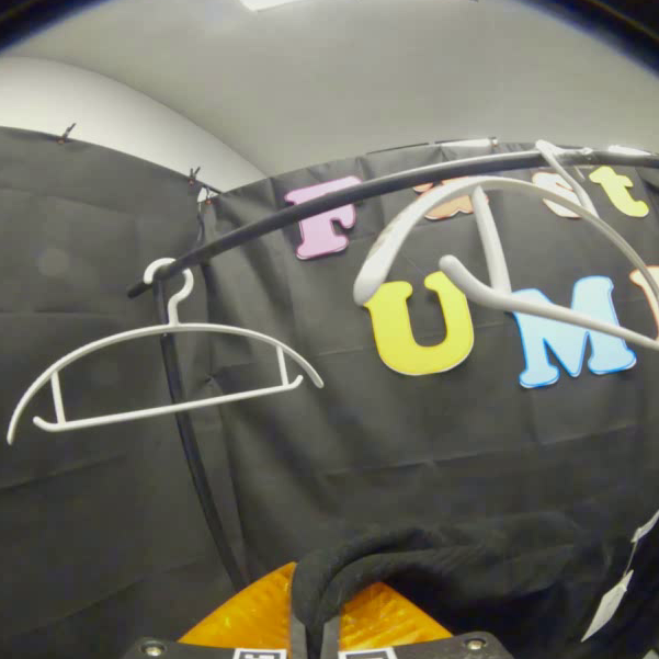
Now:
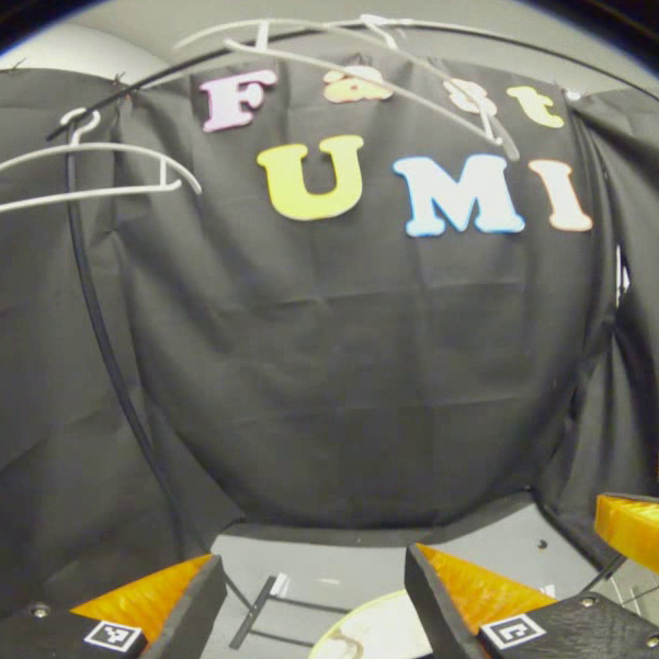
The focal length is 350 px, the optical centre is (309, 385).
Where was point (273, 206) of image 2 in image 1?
[381, 359]
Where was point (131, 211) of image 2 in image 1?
[230, 355]
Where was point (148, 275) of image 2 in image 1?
[251, 426]
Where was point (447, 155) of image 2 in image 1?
[554, 281]
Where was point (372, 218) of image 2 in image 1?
[483, 368]
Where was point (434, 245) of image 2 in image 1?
[548, 395]
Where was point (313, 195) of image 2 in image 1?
[422, 346]
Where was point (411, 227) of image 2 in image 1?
[525, 378]
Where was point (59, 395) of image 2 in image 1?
[156, 546]
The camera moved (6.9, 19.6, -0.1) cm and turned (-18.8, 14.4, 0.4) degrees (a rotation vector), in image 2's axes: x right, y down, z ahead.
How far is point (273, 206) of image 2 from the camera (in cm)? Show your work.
Match in image 1: (381, 359)
Lens distortion: too large to triangulate
Depth by eye ~ 88.9 cm
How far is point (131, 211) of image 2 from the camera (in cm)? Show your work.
Match in image 1: (230, 355)
Lens distortion: too large to triangulate
Depth by eye ~ 88.0 cm
